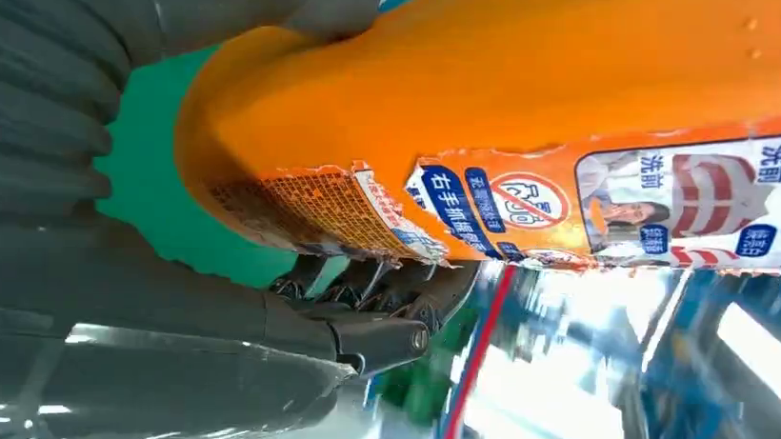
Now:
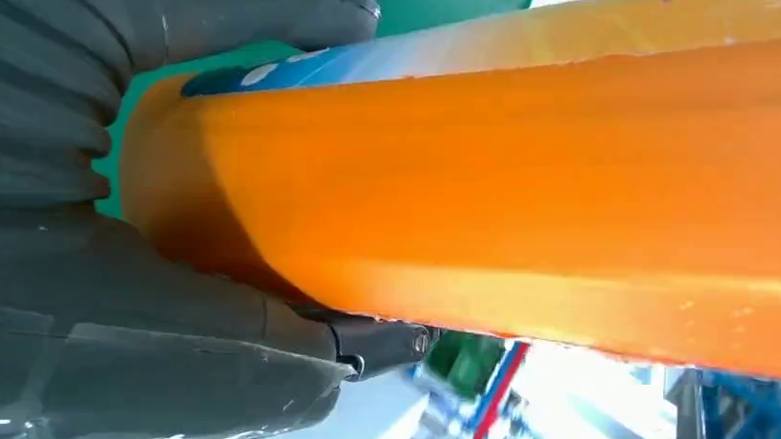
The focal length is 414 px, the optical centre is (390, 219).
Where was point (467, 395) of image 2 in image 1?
[423, 421]
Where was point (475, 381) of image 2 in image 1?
[430, 409]
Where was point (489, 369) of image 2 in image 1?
[441, 394]
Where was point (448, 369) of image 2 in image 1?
[401, 401]
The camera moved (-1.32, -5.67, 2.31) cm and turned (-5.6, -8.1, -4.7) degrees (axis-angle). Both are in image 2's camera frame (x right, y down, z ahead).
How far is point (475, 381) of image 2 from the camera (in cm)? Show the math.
Same point in image 1: (430, 409)
Lens distortion: small
With the camera's turn undone = (430, 409) rotated by (5.6, 8.1, 4.7) degrees = (474, 370)
Shift in y = 370 − 381 = -11 px
Pixels from centre = 370 − 219 = 151 px
Depth = (focal length × move down − pixels from centre × move ahead) / shift = (414 × (-5.67) − 151 × 2.31) / (-11) = (-2347.38 − 348.81) / (-11) = -2696.19 / (-11) = 245.1 cm
